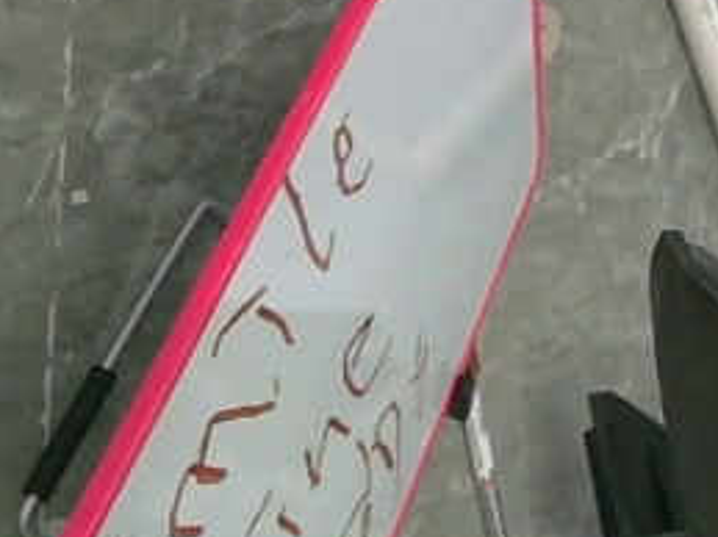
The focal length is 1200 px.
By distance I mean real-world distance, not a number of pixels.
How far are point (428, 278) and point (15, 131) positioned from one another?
0.168m

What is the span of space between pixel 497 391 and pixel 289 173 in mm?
350

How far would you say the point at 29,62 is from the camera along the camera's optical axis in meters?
0.450

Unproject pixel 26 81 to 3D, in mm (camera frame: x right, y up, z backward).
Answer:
(-127, 72, -450)

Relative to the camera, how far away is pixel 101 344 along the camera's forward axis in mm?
473

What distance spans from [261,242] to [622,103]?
47.3 centimetres

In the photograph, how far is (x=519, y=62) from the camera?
52.1 centimetres

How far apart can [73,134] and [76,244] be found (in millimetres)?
43

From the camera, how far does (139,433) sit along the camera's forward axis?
27.3 cm

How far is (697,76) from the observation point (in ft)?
2.590

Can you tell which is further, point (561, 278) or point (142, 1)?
point (561, 278)

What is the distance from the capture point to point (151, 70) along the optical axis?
0.489m

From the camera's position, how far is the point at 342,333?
39.2cm

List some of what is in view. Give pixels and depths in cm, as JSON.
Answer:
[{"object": "whiteboard", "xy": [425, 170], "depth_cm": 42.5}]

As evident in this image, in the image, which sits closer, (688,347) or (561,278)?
(688,347)

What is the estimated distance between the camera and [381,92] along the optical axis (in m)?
0.359

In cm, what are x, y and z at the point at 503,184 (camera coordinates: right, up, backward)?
(6.6, 4.0, -55.4)
